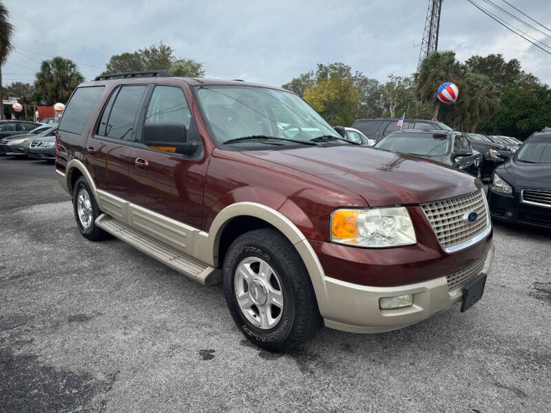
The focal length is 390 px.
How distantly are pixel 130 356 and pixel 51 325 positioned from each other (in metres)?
0.80

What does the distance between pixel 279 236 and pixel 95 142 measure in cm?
271

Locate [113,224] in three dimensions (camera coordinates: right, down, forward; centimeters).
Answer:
(-169, 18, 408)

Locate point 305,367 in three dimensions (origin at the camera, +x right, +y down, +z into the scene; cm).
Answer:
(19, 100, 243)

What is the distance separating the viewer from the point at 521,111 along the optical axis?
4009 cm

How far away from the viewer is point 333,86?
1960 inches

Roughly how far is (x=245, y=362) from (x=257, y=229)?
0.84 m

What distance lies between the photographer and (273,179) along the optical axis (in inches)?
94.3

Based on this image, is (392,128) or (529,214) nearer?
(529,214)

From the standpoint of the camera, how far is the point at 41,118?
39.3 metres

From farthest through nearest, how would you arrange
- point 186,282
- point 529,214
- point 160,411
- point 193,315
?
1. point 529,214
2. point 186,282
3. point 193,315
4. point 160,411

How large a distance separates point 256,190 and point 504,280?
296cm

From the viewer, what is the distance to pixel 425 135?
8.31 metres

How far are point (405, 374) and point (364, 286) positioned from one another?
746mm

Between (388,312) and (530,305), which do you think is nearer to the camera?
(388,312)

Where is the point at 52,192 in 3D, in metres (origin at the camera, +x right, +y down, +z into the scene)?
(-4.57, -0.29, 8.02)

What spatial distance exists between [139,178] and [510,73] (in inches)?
2774

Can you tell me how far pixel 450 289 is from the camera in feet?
7.60

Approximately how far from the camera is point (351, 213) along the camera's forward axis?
211 centimetres

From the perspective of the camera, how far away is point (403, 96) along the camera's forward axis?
57625mm

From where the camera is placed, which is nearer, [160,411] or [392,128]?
[160,411]

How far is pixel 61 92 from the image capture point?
137ft

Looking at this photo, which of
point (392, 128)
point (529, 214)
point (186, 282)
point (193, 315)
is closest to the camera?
point (193, 315)
